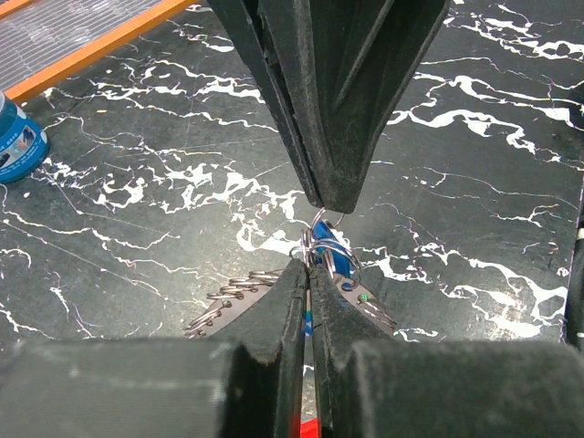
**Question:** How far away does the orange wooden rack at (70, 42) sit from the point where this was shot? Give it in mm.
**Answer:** Roughly 446 millimeters.

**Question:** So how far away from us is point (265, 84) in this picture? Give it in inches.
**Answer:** 4.7 inches or so.

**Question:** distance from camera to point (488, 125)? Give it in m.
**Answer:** It's roughly 0.299 meters from the lens.

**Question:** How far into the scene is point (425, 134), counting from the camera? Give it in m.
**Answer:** About 0.306 meters from the camera.

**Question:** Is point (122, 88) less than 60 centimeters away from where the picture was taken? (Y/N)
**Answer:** Y

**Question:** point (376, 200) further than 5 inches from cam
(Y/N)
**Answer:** Y

